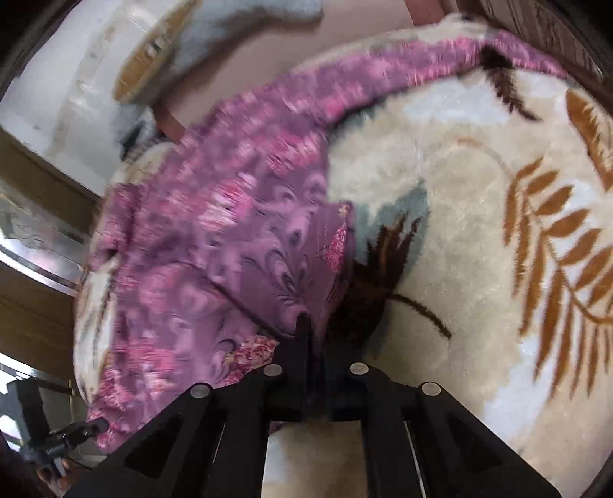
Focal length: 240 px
| the garment at x=402, y=72 depth value (cm) | 17.9 |
| dist the garment at x=402, y=72 to the spot at x=292, y=120 (cm) | 13.6 |
| distance camera to the spot at x=292, y=120 (cm) | 22.8 |
| depth reading for the spot at x=391, y=218 (cm) | 13.1 |
| depth of the spot at x=254, y=218 (cm) | 18.7 |
| depth of the spot at x=347, y=360 (cm) | 8.4 |
| the spot at x=169, y=420/the spot at x=111, y=303 farther from lens | spot at x=111, y=303 |
